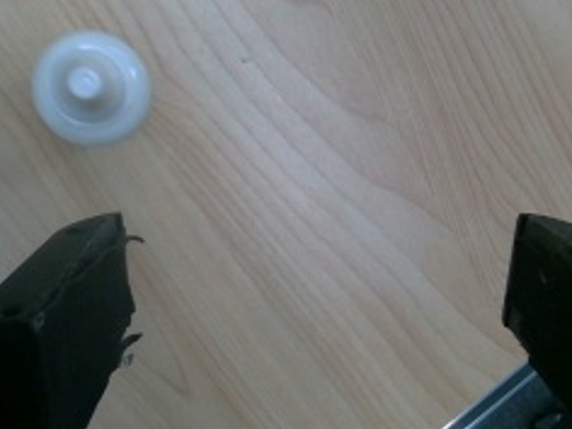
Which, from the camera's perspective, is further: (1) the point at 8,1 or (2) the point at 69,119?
(1) the point at 8,1

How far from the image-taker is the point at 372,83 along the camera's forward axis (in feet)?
0.692

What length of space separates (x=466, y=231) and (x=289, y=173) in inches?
3.46

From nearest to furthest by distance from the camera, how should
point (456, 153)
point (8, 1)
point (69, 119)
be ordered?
point (69, 119)
point (8, 1)
point (456, 153)

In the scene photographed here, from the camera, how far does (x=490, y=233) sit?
242 millimetres

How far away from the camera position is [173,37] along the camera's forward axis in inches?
7.32

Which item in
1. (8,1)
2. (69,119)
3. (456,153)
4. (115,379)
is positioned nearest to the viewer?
(69,119)

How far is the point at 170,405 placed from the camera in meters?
0.212

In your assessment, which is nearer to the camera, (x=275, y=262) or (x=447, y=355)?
(x=275, y=262)

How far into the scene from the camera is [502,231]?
0.798 ft

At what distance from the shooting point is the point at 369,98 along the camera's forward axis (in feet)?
0.695

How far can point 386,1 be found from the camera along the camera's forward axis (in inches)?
8.12

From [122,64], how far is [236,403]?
0.486 ft

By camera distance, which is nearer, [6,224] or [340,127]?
[6,224]

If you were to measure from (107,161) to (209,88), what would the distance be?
0.045m

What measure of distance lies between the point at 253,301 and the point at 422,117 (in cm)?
10.4

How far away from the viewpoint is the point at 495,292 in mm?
249

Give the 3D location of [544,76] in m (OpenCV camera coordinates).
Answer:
(0.114, -0.061, 0.234)

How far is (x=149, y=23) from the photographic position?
0.600 ft

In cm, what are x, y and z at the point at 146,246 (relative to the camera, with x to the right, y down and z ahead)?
(-5.3, 1.2, 19.7)

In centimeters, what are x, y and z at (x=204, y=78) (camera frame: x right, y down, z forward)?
(-3.0, -5.0, 19.2)

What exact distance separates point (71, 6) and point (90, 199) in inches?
2.61
